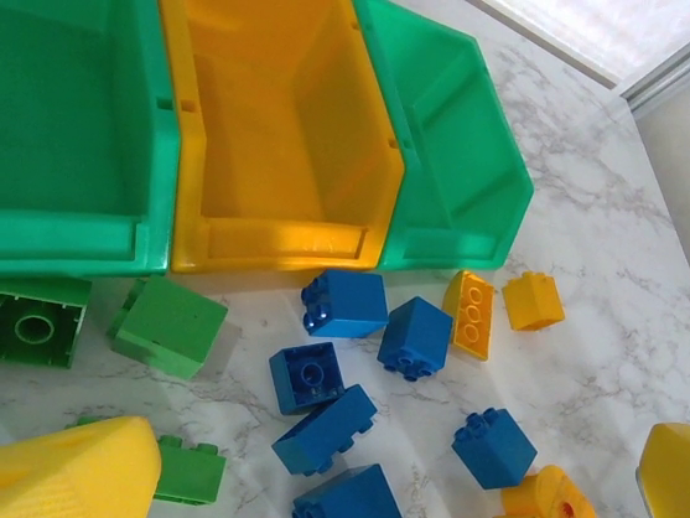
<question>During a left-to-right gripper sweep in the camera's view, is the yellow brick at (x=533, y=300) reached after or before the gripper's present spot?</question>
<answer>after</answer>
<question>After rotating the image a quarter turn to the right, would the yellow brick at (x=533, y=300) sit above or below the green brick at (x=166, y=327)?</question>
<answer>below</answer>
